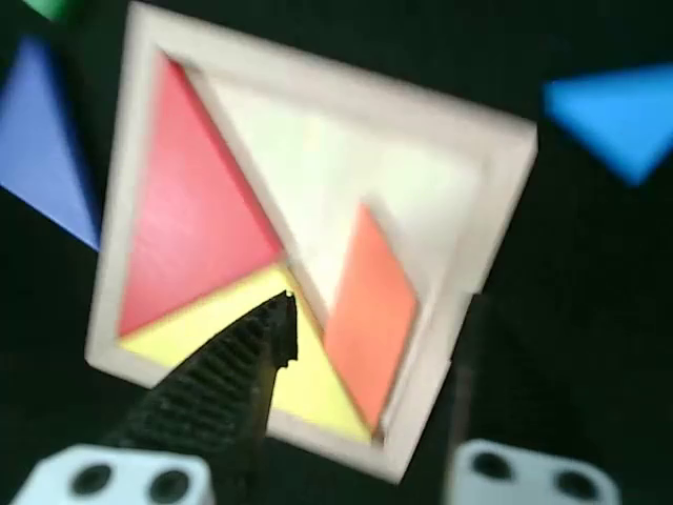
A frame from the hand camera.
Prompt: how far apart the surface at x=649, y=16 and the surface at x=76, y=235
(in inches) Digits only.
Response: 7.3

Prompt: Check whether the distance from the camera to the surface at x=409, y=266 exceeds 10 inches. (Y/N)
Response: N

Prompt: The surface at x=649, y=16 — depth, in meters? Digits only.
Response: 0.130

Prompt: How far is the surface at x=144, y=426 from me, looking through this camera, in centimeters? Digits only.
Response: 8.5

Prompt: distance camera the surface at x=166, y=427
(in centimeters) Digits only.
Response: 8.5

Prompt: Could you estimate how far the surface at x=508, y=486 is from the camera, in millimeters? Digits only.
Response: 73

